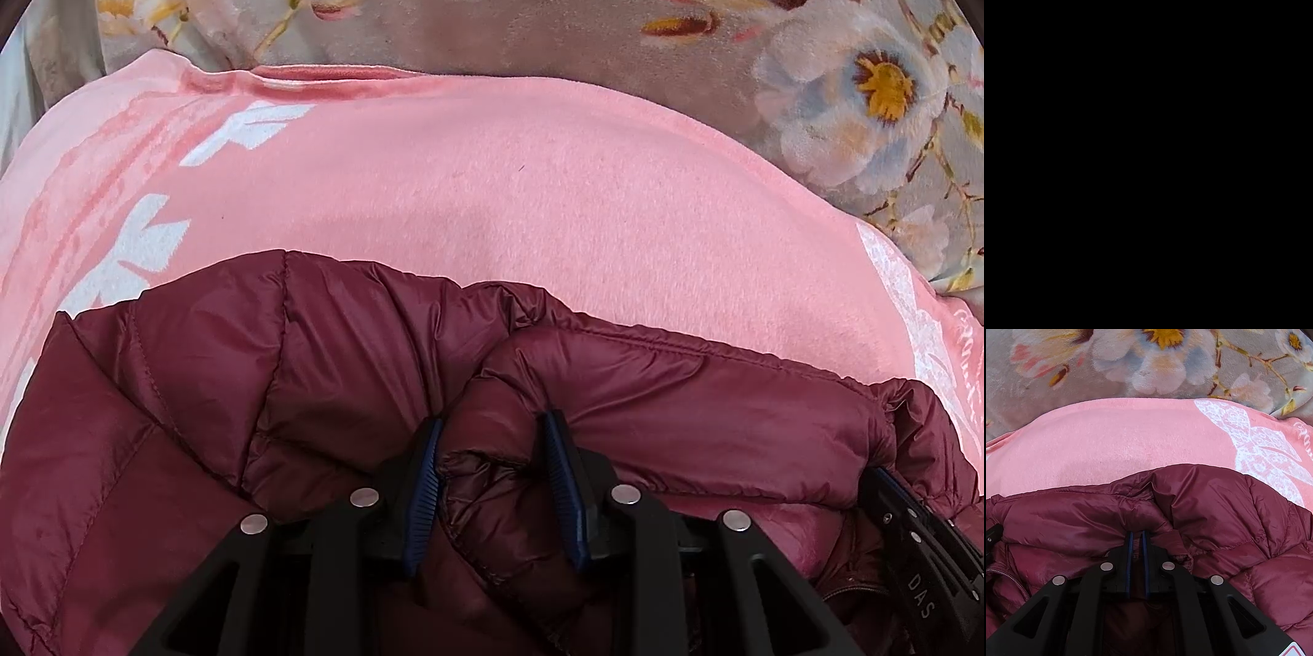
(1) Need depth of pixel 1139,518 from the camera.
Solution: 0.095m or so.
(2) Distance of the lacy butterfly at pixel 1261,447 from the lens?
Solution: The depth is 0.127m.
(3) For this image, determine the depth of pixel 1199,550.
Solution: 0.091m, roughly.
